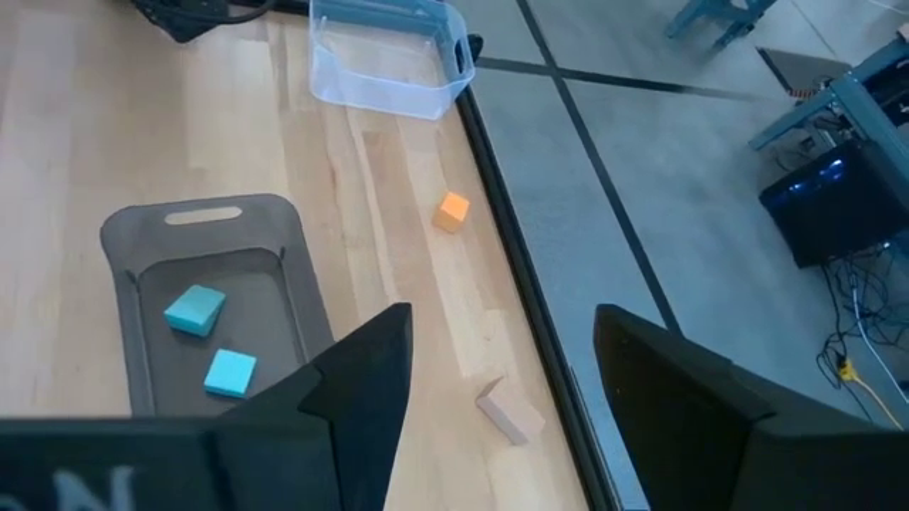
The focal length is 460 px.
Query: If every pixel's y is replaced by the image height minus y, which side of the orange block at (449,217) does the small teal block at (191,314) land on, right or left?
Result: Left.
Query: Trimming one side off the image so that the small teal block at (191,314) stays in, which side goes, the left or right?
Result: Right.
